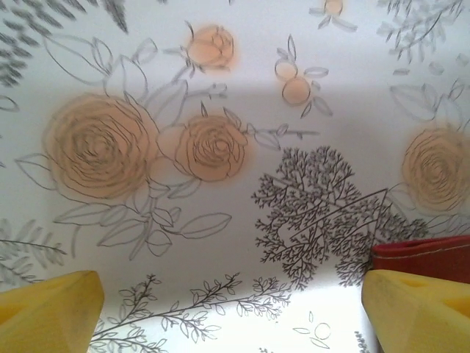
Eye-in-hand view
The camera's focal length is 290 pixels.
Query: Along the gripper's forward direction, how far do the fingertips have left to the red card holder at pixel <441, 257>?
Result: Roughly 1.0 inches.
Query: Determine the left-right offset of the red card holder at pixel <441, 257> from the fingertips.
Result: 3.4 inches to the right.
